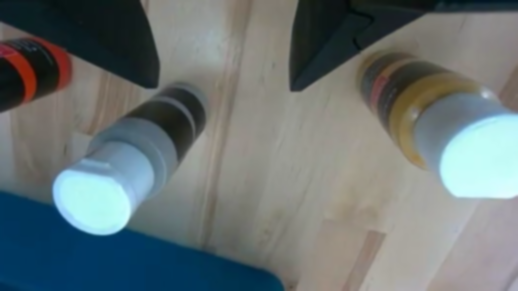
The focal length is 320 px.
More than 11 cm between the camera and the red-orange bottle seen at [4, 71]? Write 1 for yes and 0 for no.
1

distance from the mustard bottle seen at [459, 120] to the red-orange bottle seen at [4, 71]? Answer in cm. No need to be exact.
18 cm

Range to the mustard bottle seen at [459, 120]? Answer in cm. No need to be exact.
9 cm

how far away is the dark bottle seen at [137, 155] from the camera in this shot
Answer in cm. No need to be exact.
11 cm

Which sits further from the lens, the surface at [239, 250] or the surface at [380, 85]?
the surface at [239, 250]

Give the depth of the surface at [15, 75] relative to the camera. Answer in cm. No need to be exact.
15 cm

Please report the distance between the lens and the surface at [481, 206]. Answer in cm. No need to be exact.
20 cm

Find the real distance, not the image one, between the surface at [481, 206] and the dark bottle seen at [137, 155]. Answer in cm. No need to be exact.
21 cm

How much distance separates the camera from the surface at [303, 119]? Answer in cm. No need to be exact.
19 cm

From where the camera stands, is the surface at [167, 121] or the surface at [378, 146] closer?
the surface at [167, 121]

